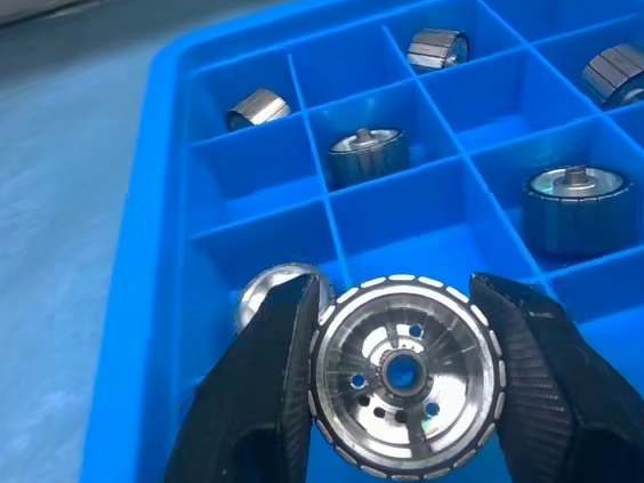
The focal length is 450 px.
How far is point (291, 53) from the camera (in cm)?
22.7
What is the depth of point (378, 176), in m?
0.186
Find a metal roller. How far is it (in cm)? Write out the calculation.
Position in the image: (407, 389)
Endpoints: (403, 481), (412, 277)
Span in pixels = sqrt((412 - 403)^2 + (481 - 277)^2) = 204 px
Physical span: about 3.9 cm
Depth = focal length * physical span / span in pixels = 450 * 3.9 / 204 = 8.6 cm
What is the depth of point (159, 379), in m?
0.113
